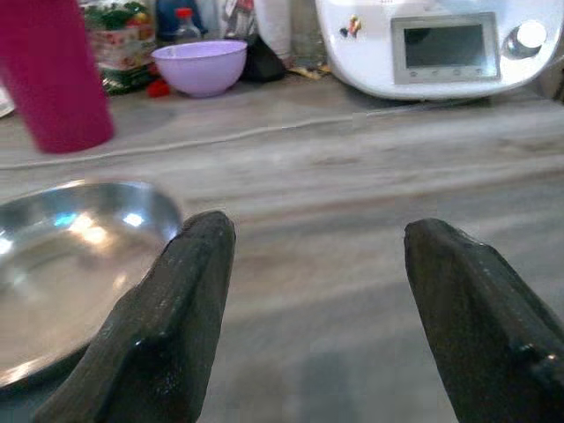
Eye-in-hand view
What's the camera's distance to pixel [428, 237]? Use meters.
About 0.089m
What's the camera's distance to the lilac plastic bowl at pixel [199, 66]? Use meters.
About 0.487m
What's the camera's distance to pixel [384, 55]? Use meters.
About 0.421m
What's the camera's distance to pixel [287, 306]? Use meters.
About 0.183m
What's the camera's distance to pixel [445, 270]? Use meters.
About 0.079m
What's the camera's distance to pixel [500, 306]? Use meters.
About 0.062m
